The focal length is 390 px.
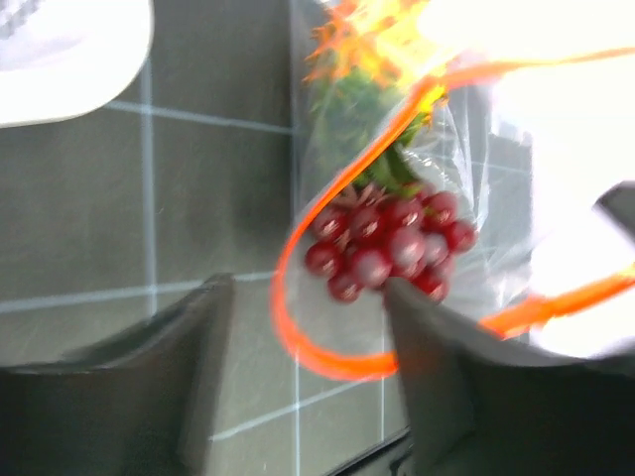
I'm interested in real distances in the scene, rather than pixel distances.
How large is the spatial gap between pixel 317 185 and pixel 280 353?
133 mm

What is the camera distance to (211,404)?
0.395 feet

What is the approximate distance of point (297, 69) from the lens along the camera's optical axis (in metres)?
0.300

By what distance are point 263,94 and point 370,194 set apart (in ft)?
0.406

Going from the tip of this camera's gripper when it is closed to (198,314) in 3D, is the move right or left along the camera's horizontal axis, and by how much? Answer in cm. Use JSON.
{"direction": "left", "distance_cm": 2.9}

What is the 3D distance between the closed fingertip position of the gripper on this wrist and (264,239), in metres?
0.141

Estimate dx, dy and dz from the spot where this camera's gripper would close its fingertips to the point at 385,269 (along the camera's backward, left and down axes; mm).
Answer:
(-36, -35, -4)

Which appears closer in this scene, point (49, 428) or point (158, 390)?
point (49, 428)

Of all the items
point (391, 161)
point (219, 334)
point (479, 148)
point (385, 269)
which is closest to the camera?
point (219, 334)

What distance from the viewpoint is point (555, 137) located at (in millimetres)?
608

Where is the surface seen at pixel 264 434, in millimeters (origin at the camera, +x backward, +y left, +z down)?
(-288, 40, 145)

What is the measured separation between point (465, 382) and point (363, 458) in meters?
0.337

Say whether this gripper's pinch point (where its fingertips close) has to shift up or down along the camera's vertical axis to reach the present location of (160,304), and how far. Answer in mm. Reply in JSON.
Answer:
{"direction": "down", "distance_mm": 21}

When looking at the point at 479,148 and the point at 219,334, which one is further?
the point at 479,148

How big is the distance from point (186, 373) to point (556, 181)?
0.670m

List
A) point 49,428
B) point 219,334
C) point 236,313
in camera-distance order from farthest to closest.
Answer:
point 236,313, point 219,334, point 49,428

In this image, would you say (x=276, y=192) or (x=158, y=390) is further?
(x=276, y=192)

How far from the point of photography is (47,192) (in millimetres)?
198

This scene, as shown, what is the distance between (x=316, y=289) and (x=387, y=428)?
17.6cm

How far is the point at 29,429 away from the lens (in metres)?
0.048

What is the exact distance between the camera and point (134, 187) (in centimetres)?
22.6

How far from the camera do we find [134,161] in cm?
22.5

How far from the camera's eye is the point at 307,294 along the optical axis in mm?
312

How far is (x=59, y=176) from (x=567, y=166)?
26.00 inches

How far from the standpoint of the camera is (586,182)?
0.579 meters

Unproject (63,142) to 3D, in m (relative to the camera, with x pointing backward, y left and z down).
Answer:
(-0.202, 0.134, -0.051)

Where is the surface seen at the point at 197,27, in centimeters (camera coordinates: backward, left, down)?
(-24.8, 7.8, -13.7)
